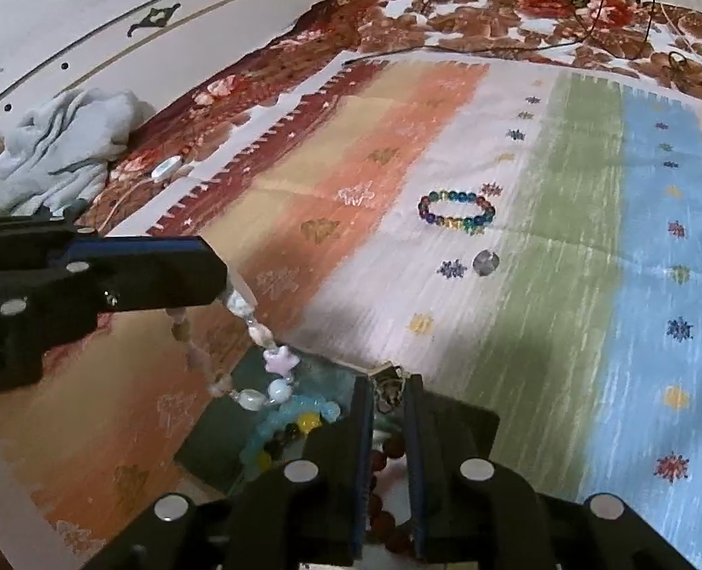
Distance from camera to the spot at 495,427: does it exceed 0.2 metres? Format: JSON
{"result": false}
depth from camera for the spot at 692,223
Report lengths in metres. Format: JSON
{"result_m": 0.300}
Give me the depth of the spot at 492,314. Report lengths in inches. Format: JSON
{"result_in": 11.5}
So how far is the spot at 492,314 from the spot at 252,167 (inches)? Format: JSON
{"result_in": 14.2}
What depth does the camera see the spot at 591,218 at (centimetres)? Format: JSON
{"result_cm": 33.5}
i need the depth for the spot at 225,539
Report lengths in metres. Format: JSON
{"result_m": 0.066}
